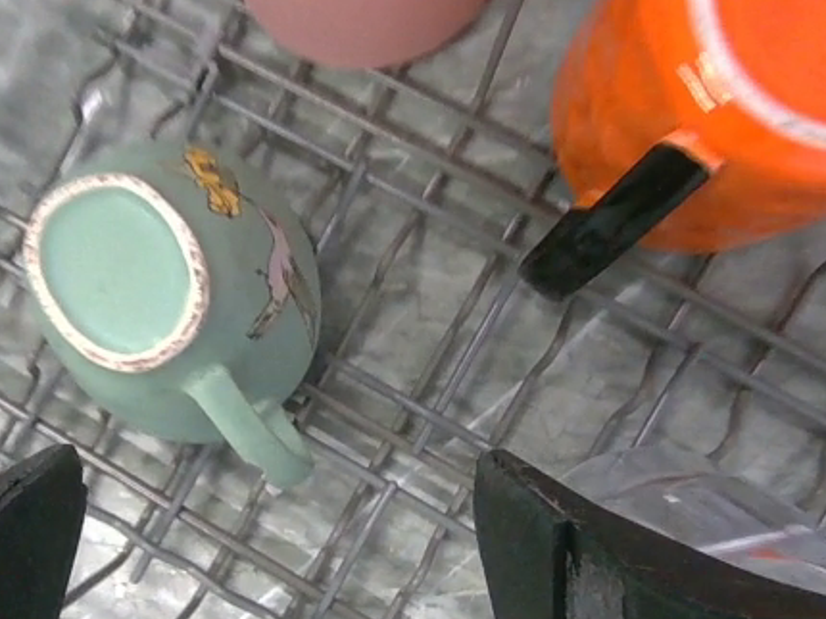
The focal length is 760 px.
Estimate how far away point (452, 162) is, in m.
0.245
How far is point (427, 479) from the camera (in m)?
0.250
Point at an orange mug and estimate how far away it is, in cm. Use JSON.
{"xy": [728, 100], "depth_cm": 14.8}
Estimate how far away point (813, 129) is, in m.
0.146
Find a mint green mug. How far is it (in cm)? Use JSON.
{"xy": [170, 260], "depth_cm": 17.9}
